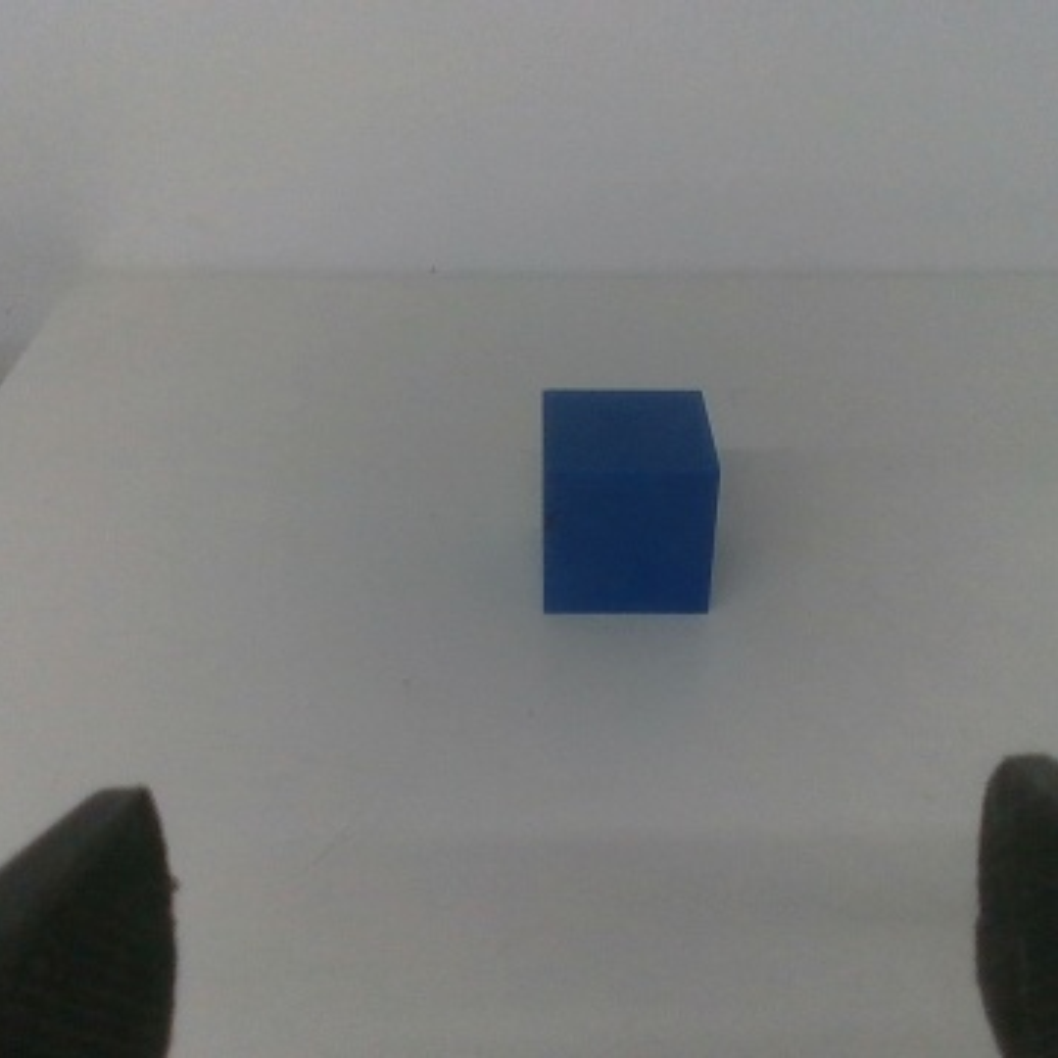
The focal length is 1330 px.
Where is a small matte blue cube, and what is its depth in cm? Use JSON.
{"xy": [633, 459], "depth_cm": 37.2}
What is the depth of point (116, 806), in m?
0.111
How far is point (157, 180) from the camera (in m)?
0.604
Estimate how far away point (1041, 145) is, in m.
0.599
